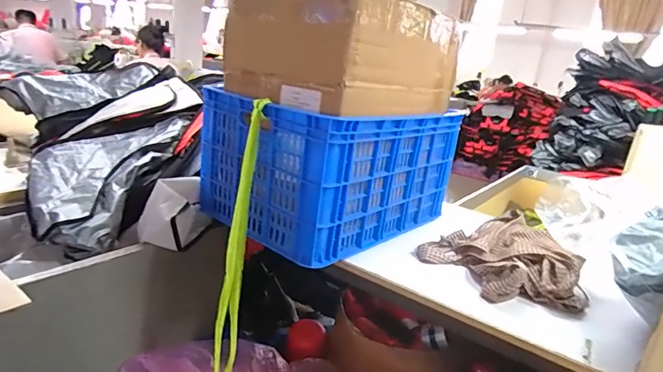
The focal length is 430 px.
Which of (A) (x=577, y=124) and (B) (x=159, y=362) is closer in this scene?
(B) (x=159, y=362)

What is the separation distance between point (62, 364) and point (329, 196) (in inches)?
21.70

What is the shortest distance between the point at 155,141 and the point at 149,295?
42.8cm

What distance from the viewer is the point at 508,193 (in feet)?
6.560

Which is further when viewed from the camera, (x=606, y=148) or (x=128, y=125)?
(x=606, y=148)

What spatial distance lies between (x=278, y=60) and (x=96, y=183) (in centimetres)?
52.3

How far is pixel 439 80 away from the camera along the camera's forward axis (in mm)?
1093

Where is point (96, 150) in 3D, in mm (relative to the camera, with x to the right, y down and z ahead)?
(-596, -90, 1091)

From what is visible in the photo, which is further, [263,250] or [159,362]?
[263,250]

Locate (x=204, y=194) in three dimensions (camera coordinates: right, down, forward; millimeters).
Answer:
(-302, 20, 1022)

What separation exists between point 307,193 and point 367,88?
0.244 m

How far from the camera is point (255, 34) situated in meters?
1.004

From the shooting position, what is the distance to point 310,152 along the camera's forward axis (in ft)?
2.621

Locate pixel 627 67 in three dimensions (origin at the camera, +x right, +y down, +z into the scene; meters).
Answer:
(1.422, -0.570, 2.066)

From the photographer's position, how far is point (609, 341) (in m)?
0.751

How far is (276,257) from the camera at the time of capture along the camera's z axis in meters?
1.759

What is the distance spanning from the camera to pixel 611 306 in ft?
2.722

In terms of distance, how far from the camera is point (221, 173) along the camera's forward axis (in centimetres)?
100.1

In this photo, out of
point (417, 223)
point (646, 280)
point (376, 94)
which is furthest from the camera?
point (417, 223)

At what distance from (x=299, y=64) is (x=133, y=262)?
1.993 ft

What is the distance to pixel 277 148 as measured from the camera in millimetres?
859

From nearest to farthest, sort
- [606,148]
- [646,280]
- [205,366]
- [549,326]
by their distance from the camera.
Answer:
1. [646,280]
2. [549,326]
3. [205,366]
4. [606,148]

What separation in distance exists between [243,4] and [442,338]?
87.3 centimetres
